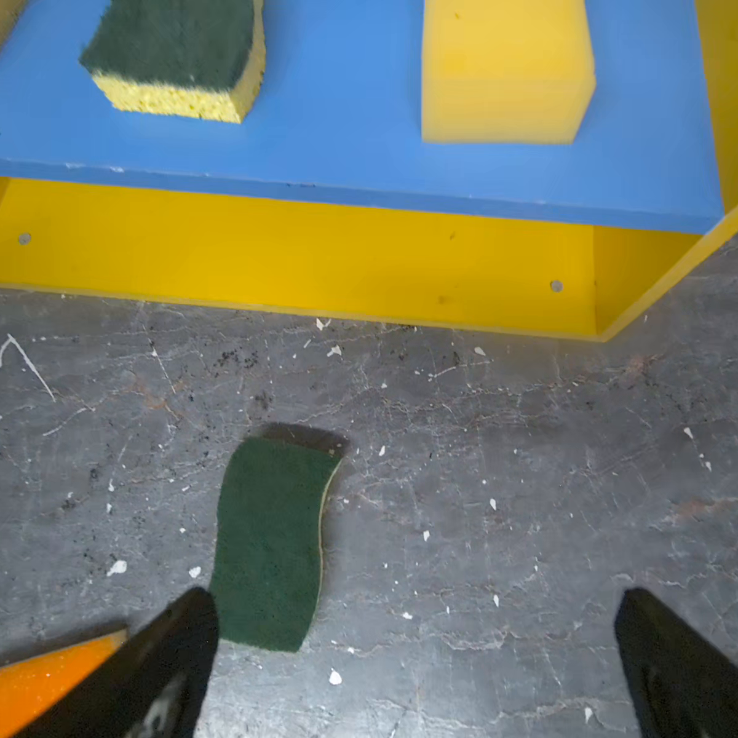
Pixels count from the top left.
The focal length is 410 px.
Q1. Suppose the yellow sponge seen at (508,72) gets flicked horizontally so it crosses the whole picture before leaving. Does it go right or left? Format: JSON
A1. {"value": "left"}

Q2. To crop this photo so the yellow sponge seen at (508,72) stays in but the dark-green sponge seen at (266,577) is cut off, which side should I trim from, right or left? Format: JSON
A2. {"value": "left"}

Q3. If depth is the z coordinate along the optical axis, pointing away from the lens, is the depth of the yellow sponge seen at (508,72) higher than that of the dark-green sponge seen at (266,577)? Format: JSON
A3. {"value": "no"}

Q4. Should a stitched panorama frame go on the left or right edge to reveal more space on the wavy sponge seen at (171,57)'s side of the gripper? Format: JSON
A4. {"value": "left"}

